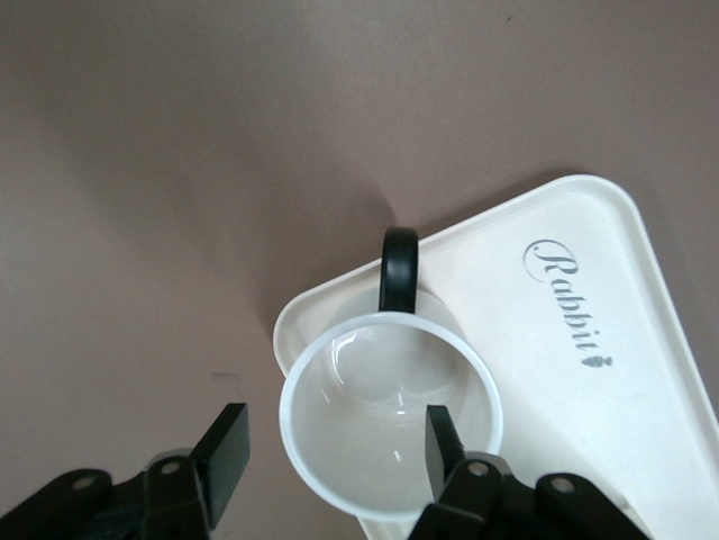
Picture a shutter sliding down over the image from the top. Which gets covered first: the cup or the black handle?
the black handle
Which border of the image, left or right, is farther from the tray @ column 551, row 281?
left
